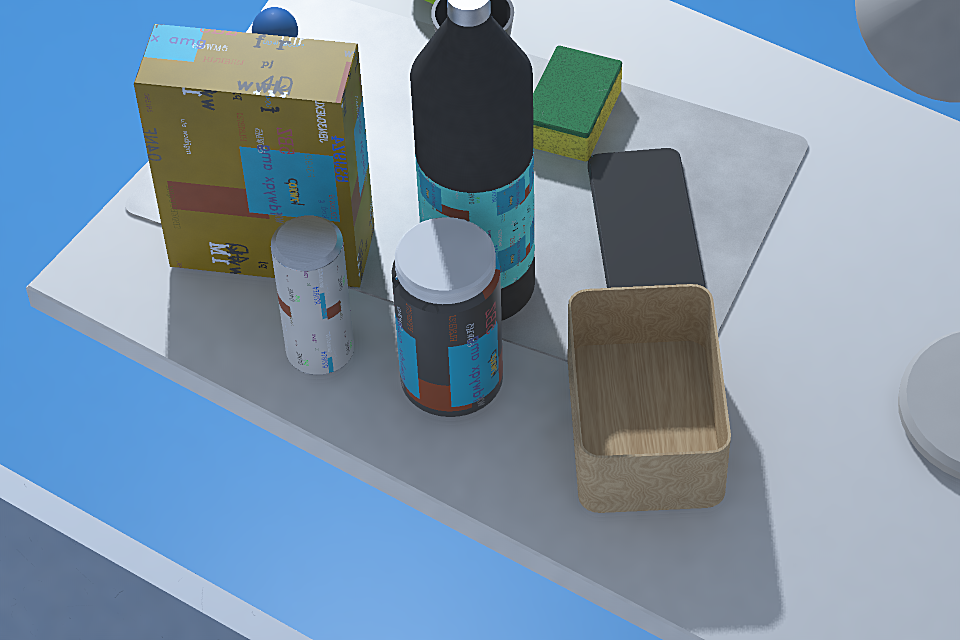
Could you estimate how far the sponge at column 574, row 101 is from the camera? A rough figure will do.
1.9 meters
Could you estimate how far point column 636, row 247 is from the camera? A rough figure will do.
1.9 meters
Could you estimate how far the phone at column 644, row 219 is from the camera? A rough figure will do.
1.9 meters
